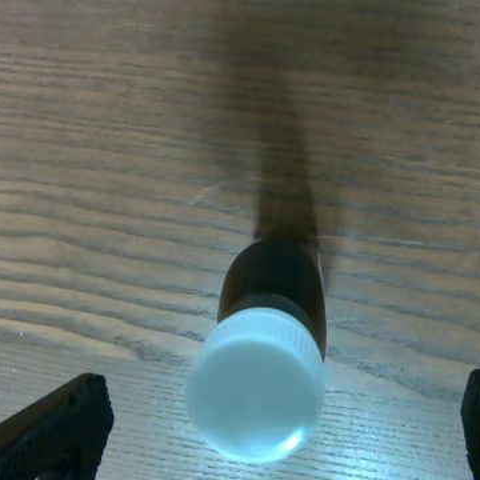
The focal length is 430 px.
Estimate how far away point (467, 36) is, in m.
0.180
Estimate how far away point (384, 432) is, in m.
0.204
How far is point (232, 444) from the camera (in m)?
0.090
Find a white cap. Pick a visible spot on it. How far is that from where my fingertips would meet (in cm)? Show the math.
Where the fingertips would meet: at (271, 394), depth ≈ 9.5 cm
White cap: at (255, 380), depth ≈ 8.9 cm
Ahead = object depth − fingertip depth = 8.9 − 9.5 = -0.6 cm
Right of the fingertips ≈ -0.3 cm
Down from the fingertips ≈ -0.5 cm
Straight-line distance = √(ahead² + right² + down²) = √((-0.6)² + (-0.3)² + (-0.5)²) = 0.8 cm
